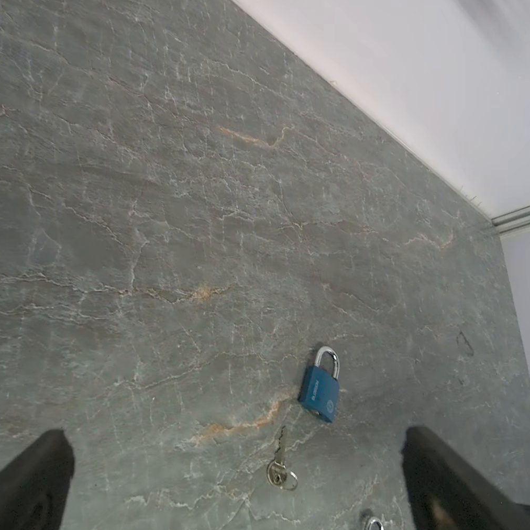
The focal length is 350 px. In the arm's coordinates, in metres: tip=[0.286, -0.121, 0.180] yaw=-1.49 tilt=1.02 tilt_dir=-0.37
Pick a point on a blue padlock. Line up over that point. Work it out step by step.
Blue padlock: pixel (319, 395)
Where the gripper would land: (70, 432)
Error right in the image ≈ 0.206 m
Error up in the image ≈ 0.022 m
Image right, in the arm's axes = (cos(yaw), sin(yaw)) = (cos(-1.49), sin(-1.49)) = (0.081, -0.997)
Image up, in the arm's axes = (-sin(yaw), cos(yaw)) = (0.997, 0.081)
Move = error right × image right + error up × image up = 0.206 × (0.081, -0.997) + 0.022 × (0.997, 0.081) = (0.039, -0.204) m
Goal = tip + move = (0.286, -0.121) + (0.039, -0.204) = (0.325, -0.325) m
Distance to move = √(0.039² + (-0.204)²) = 0.208 m
Already lined up (within 0.02 m)? 0.208 ≥ 0.02, so no
